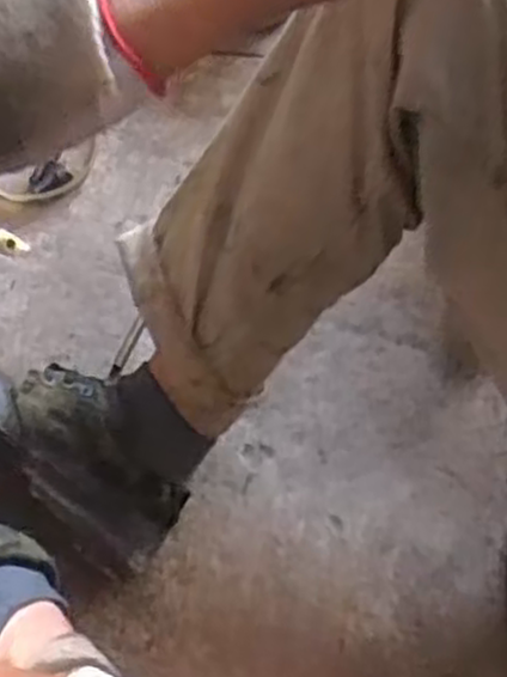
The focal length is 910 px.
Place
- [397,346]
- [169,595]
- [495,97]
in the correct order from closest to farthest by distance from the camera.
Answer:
[495,97] < [169,595] < [397,346]

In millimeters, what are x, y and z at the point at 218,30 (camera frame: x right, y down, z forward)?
(-13, -120, 341)

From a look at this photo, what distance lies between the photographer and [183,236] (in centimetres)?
63.2

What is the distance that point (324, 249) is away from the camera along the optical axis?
57.2cm

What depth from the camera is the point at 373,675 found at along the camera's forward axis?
0.701 m

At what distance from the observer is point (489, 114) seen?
520 mm

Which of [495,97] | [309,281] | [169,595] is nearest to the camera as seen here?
[495,97]

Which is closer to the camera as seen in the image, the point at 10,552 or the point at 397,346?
the point at 10,552

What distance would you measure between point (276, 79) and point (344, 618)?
395 mm

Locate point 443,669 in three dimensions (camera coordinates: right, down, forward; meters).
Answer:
(0.132, 0.232, 0.704)

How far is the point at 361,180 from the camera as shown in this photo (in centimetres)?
55.4

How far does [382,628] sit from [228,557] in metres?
0.120

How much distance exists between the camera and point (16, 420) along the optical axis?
2.038 ft

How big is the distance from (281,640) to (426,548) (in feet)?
0.421

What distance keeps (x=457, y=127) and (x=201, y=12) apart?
0.236 m

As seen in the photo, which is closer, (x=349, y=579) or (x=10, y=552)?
(x=10, y=552)

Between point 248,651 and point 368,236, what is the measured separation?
1.066 ft

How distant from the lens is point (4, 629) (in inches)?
20.22

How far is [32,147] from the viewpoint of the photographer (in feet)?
1.110

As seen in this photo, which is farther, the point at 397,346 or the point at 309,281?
the point at 397,346

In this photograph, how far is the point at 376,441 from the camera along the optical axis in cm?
74.8

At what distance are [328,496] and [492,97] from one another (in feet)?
1.123

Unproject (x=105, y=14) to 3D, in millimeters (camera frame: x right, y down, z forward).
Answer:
(-54, -118, 315)
